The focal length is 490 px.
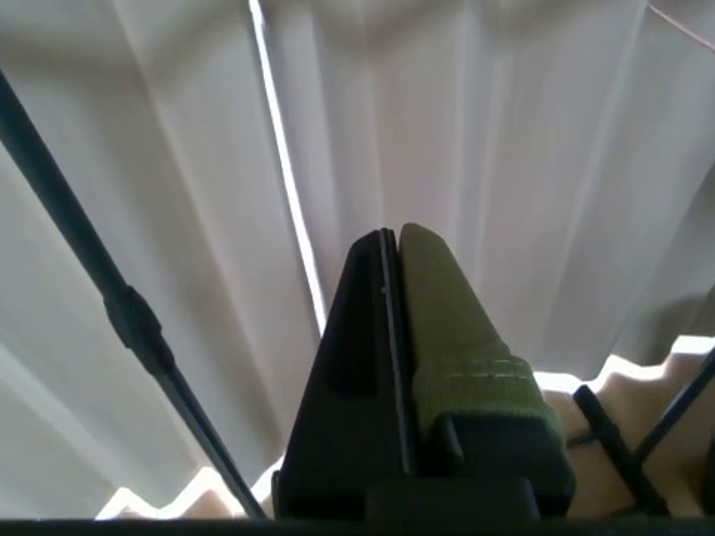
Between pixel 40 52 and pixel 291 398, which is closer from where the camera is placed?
pixel 40 52

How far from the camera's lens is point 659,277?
934 millimetres

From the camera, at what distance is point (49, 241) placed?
0.539 metres

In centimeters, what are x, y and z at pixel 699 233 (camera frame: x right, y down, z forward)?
(60.1, -6.2, 84.1)

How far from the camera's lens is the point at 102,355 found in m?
0.691

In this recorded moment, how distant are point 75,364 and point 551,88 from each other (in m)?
0.714

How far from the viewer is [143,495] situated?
3.318 ft

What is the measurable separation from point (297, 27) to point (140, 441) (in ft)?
2.563

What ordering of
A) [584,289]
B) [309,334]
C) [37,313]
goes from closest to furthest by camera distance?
[37,313], [309,334], [584,289]

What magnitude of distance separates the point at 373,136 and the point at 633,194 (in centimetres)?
45.0

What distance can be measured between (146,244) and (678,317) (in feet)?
3.483

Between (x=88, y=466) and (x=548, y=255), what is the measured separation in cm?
95.4

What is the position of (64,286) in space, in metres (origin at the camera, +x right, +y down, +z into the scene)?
(-0.355, 0.022, 0.585)

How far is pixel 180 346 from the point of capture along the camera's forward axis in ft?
2.283

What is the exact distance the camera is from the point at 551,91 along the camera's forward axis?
0.562 meters

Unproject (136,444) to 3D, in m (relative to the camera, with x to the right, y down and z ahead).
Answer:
(-0.400, 0.319, 0.873)

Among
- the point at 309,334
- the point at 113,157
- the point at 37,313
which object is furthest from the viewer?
the point at 309,334

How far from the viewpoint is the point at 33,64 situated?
0.391 m

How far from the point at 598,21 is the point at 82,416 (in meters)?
0.864

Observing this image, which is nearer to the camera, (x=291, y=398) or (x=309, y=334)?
(x=309, y=334)

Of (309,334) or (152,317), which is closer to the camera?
(152,317)

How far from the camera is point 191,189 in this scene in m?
0.560

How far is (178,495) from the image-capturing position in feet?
3.519
